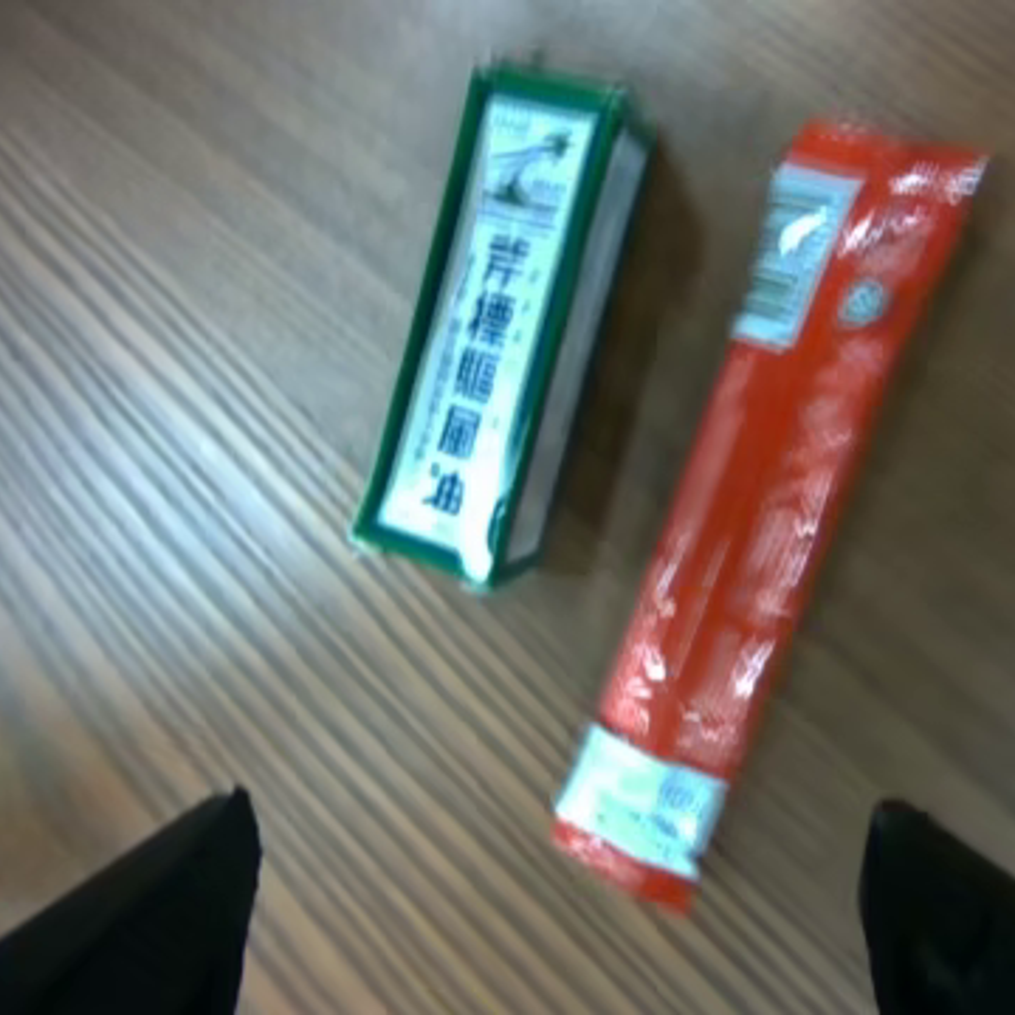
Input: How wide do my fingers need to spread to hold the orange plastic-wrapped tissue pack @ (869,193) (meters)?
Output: I'd estimate 0.029 meters.
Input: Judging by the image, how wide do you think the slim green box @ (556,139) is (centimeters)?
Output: 3.5 centimeters
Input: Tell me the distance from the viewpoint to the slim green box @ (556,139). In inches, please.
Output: Looks like 6.4 inches.
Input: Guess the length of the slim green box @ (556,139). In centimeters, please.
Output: 9.2 centimeters.
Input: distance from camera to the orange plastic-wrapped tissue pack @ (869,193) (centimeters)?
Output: It's about 16.1 centimeters away.
